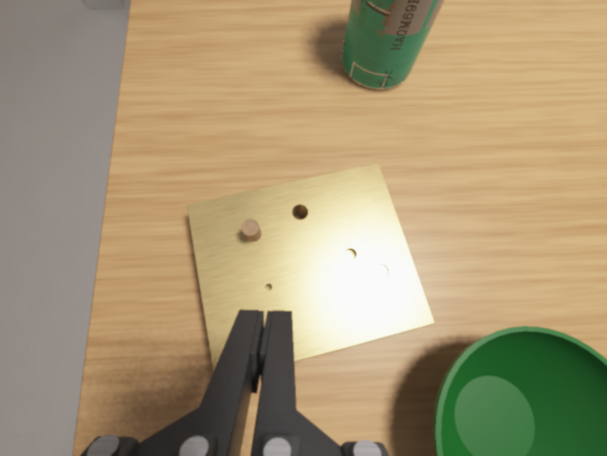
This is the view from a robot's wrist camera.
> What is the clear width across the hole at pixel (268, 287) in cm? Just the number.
0.5
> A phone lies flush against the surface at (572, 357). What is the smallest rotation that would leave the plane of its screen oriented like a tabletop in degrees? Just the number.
65
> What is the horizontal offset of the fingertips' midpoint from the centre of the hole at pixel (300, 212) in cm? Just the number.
7.9
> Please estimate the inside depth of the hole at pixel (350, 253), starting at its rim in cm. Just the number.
0.7
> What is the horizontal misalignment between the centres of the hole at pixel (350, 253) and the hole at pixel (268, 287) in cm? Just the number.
6.1
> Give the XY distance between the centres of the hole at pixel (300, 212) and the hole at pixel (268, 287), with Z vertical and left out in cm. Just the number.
5.7
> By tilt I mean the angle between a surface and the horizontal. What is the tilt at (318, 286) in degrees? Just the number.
0
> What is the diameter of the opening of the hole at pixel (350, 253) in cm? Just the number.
0.9
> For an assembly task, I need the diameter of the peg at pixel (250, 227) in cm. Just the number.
1.1
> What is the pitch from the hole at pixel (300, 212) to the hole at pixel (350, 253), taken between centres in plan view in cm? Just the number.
4.6
